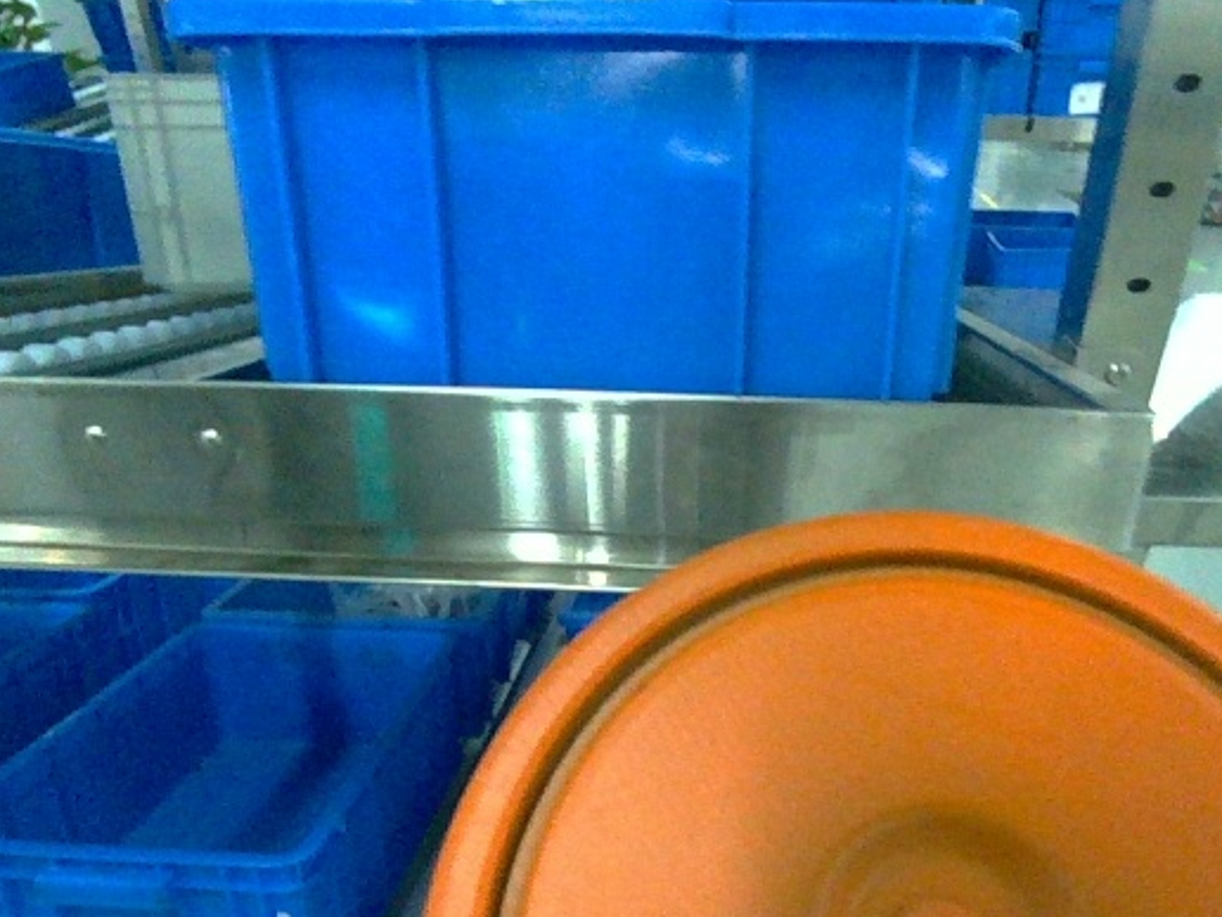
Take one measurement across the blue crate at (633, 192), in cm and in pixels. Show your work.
Actual size ≈ 32.0 cm
Opposite edges: (240, 181), (966, 203)
Size in pixels = √((966 − 240)² + (203 − 181)²) = 726 px
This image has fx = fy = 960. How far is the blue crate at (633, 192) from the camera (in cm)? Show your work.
Depth = focal length × actual size ÷ size in pixels = 960 × 32.0 ÷ 726 = 42.3 cm
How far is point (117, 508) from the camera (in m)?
0.474
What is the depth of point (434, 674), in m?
1.047
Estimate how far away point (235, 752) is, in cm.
115.2
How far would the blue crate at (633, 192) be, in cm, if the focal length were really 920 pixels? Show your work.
Depth = focal length × actual size ÷ size in pixels = 920 × 32.0 ÷ 726 = 40.6 cm
